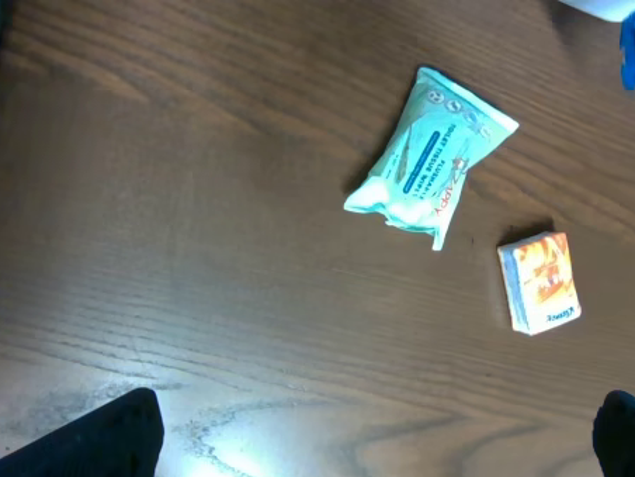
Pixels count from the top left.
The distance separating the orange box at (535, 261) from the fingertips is 29.7 centimeters.
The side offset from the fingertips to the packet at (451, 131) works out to 5.4 centimeters to the right.
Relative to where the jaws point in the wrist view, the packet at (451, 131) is 0.8 centimeters up.
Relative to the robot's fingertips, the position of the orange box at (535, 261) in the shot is higher.
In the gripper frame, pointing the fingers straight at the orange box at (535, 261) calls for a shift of 12.7 centimeters to the right and 9.2 centimeters down.
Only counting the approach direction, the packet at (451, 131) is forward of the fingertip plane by 25.8 centimeters.
